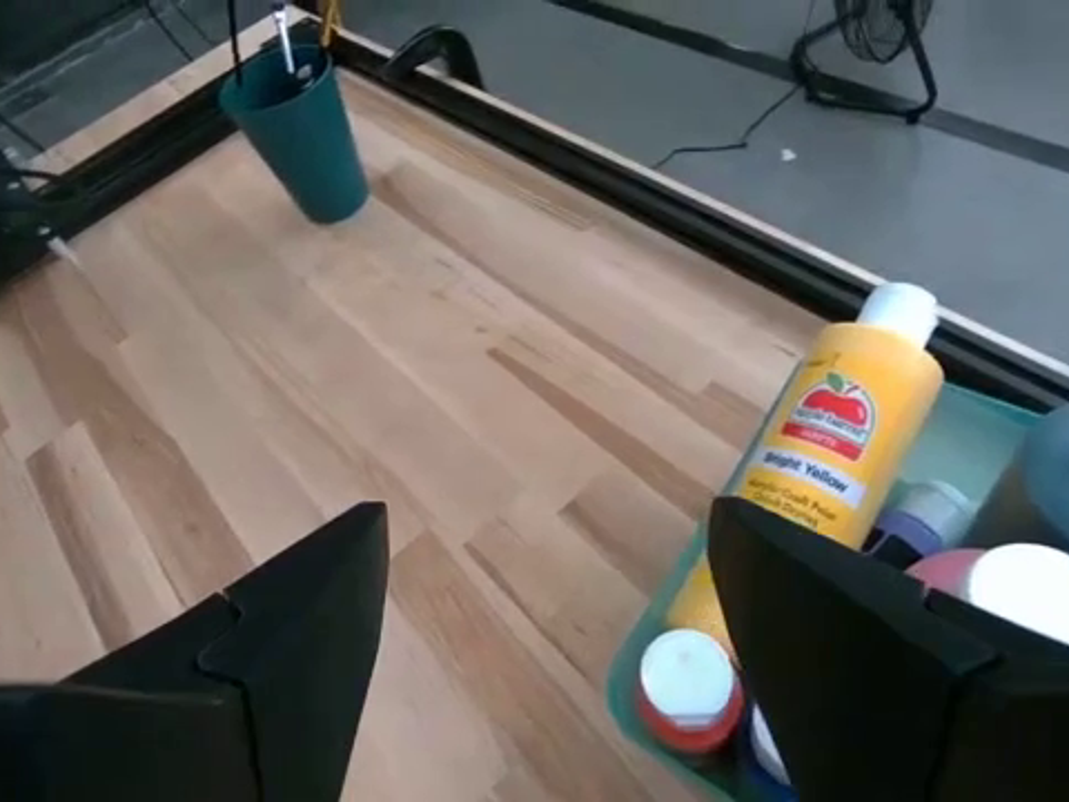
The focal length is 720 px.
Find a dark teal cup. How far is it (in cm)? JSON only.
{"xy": [283, 110], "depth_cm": 47.0}
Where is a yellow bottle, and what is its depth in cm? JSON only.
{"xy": [851, 408], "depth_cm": 26.2}
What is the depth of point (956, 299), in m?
1.40
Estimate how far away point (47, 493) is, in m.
0.46
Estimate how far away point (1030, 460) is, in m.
0.20
